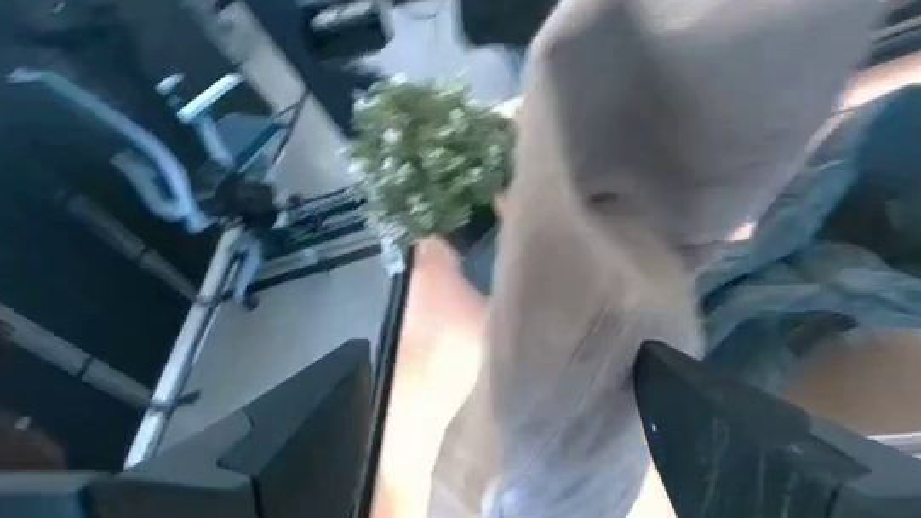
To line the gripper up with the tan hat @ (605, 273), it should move 2.0 centimetres right and 2.0 centimetres up.
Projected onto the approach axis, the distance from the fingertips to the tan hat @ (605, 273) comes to 0.9 centimetres.
